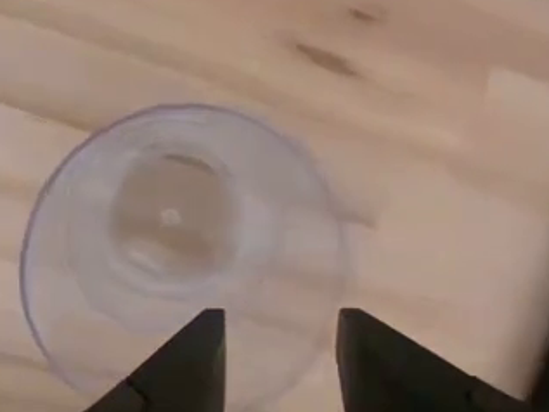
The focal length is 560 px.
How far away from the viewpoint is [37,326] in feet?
0.655

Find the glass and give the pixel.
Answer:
(180, 248)

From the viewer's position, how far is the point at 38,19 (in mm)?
185

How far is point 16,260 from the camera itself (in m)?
0.195

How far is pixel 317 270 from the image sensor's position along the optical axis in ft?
0.717

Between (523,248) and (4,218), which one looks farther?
(523,248)

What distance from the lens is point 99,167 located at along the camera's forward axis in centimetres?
19.6

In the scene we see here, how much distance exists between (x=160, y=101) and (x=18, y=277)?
0.268ft

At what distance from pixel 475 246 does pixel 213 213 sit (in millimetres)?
107

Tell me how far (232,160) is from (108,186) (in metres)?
0.046

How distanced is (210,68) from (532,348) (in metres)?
0.179

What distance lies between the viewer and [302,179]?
211 mm

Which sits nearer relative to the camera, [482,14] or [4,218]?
[4,218]

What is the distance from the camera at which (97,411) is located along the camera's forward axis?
63 millimetres

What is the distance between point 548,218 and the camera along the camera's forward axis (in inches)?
9.28

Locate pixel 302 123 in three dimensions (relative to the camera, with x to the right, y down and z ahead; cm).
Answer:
(1.0, -3.0, 20.8)

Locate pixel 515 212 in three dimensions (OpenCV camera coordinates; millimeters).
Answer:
(97, 3, 232)
